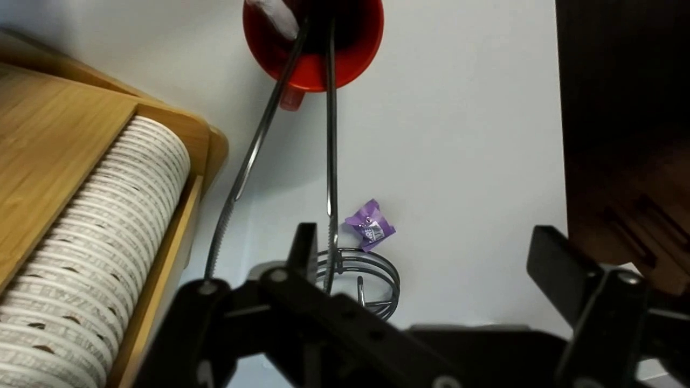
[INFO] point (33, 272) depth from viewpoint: 20.7 cm
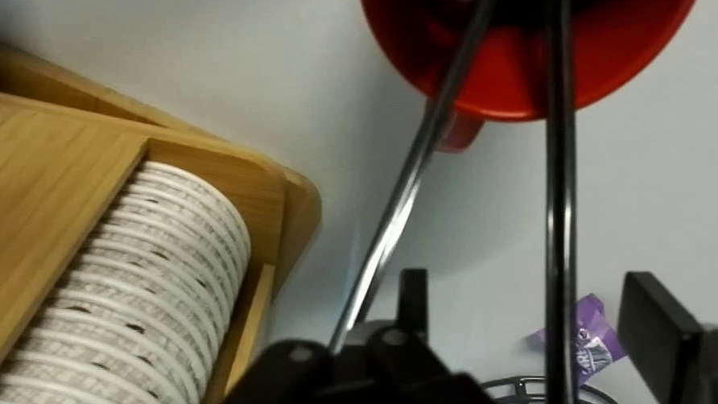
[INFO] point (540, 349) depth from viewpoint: 38.2 cm
